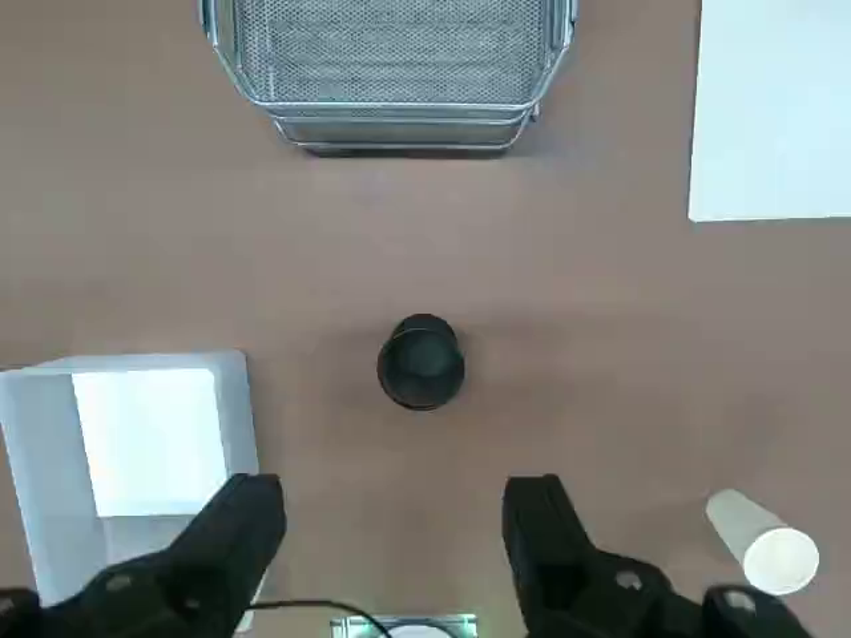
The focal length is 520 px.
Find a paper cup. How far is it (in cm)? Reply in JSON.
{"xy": [765, 552], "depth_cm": 55.2}
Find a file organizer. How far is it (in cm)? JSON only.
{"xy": [391, 60], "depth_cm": 55.0}
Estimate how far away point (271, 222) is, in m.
0.595
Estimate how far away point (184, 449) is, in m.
0.652
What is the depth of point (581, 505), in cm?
66.0
